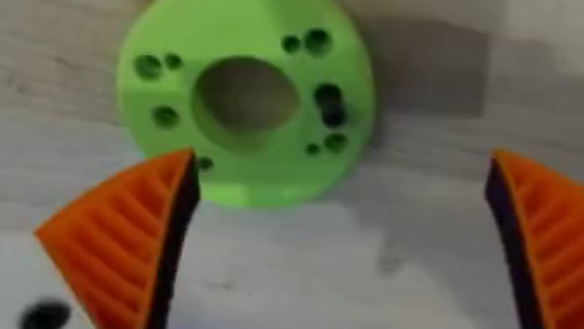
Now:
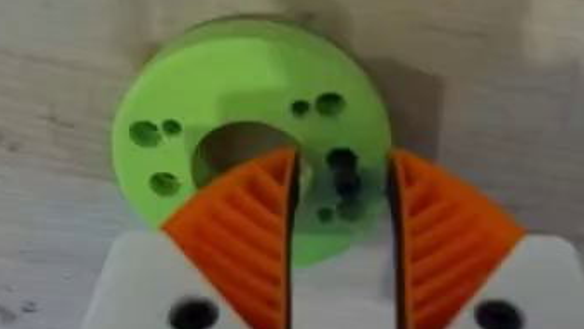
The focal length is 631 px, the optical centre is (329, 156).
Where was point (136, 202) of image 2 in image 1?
[137, 135]
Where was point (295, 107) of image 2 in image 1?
[286, 45]
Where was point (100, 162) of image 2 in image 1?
[102, 104]
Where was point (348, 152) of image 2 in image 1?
[335, 88]
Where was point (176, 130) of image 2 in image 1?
[177, 63]
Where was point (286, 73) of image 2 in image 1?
[277, 14]
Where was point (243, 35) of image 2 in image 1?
out of view
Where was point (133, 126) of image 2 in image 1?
[136, 60]
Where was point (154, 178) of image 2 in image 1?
[155, 111]
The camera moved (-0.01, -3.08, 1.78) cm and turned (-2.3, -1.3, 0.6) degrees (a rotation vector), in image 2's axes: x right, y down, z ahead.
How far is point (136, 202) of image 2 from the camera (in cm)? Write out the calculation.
Same point in image 1: (137, 135)
Lens distortion: small
With the camera's turn undone = (137, 135) rotated by (2.3, 1.3, -0.6) degrees = (152, 112)
Disparity in y = 112 - 202 = -90 px
Pixels from centre = 112 - 156 = -44 px
Depth = (focal length × move down - pixels from centre × move ahead) / disparity = (631 × (-3.08) - (-44) × 1.78) / (-90) = (-1943.48 - (-78.32)) / (-90) = -1865.16 / (-90) = 20.7 cm
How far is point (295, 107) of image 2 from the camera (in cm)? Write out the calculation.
Same point in image 1: (286, 45)
Lens distortion: small
With the camera's turn undone = (286, 45) rotated by (2.3, 1.3, -0.6) degrees = (299, 19)
Disparity in y = 19 - 107 = -88 px
Pixels from centre = 19 - 156 = -137 px
Depth = (focal length × move down - pixels from centre × move ahead) / disparity = (631 × (-3.08) - (-137) × 1.78) / (-88) = (-1943.48 - (-243.86)) / (-88) = -1699.62 / (-88) = 19.3 cm
